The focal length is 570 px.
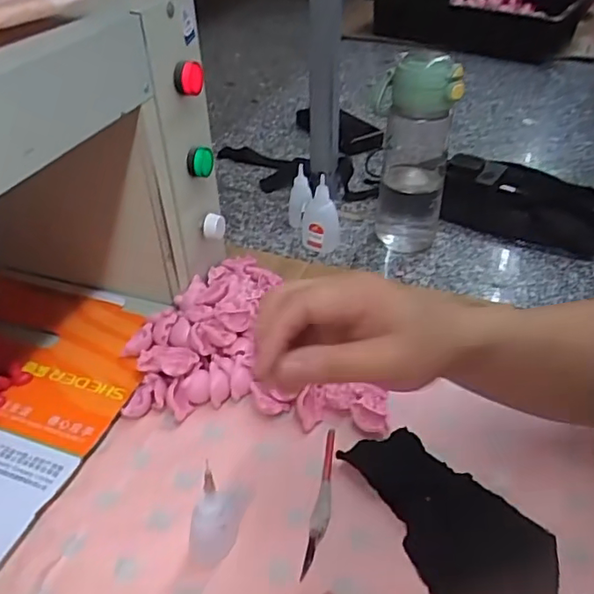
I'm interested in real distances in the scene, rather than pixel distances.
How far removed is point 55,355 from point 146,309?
0.304 ft

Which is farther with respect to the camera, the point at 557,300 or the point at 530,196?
the point at 530,196

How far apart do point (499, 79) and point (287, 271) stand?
0.694 metres

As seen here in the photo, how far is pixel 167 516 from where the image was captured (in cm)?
40.9

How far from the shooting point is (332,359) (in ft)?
0.944

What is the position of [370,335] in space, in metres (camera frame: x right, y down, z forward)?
(0.038, 0.020, 0.296)

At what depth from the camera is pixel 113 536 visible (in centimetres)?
39.6

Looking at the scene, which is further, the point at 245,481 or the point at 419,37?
the point at 419,37

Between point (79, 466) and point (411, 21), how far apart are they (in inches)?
42.36

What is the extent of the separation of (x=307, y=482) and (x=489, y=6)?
3.598ft

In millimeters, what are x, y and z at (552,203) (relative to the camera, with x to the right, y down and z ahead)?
(315, -116, 707)

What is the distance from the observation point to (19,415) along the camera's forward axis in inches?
18.50

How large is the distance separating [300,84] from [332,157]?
30.5cm

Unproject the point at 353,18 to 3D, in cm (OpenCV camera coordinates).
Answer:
(12.5, -61.3, 125.8)

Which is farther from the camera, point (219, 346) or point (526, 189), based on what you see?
point (526, 189)

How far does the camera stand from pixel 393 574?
14.68 inches

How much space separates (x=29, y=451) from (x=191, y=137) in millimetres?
291

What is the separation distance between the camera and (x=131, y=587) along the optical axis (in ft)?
1.216

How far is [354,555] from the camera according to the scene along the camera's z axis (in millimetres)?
383

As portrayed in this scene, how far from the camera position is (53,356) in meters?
0.519

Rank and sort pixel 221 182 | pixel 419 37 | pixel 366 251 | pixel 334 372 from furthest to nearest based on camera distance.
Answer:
pixel 419 37, pixel 221 182, pixel 366 251, pixel 334 372

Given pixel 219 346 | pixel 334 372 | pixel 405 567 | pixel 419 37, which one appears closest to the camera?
pixel 334 372

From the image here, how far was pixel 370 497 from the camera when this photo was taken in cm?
41.8
